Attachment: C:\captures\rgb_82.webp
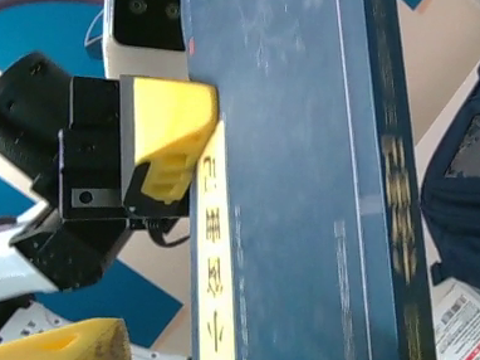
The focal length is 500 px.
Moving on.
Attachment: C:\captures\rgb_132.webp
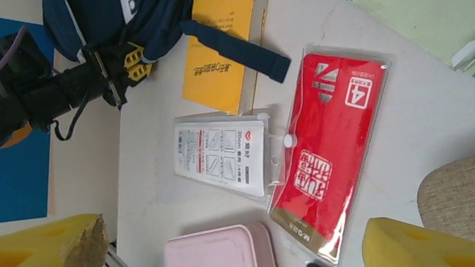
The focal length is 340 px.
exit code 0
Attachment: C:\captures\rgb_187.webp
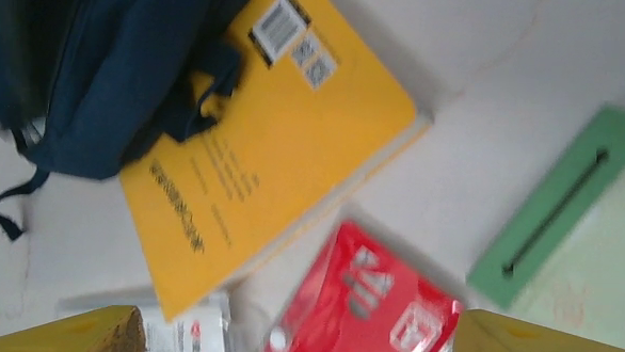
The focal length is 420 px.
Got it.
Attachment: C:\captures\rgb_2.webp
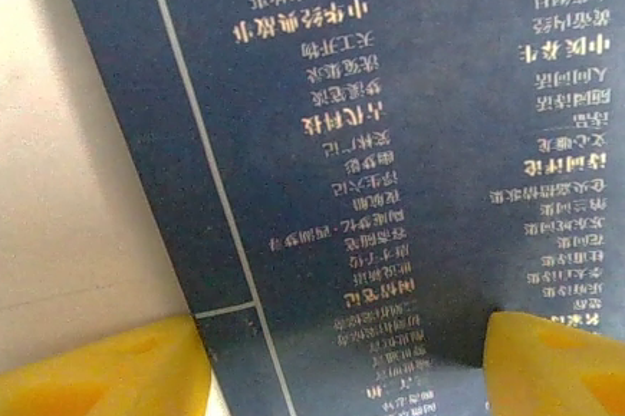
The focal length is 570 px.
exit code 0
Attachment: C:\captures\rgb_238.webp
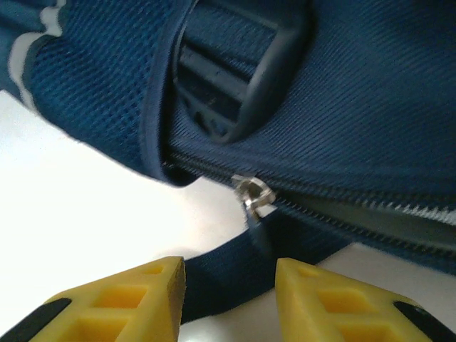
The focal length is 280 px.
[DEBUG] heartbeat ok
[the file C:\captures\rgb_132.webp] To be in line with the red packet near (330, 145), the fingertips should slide 8 cm right.
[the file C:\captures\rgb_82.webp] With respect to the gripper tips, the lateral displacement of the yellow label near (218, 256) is 3 cm left.
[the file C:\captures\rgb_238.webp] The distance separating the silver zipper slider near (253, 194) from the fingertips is 3 cm.
